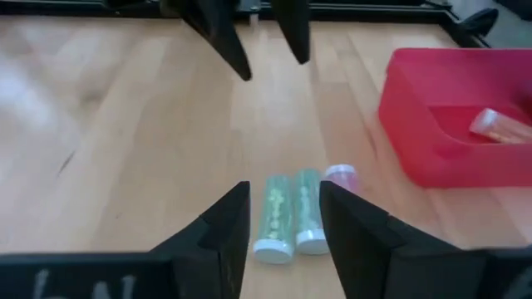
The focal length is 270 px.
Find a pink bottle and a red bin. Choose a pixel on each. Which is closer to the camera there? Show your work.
Pink bottle: pixel (341, 174), depth ≈ 21.7 cm
Red bin: pixel (445, 82), depth ≈ 29.0 cm
Compare the depths: 21.7 < 29.0
Closer to the camera: pink bottle
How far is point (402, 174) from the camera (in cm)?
24.7
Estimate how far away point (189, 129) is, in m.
0.274
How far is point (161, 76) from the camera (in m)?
0.330
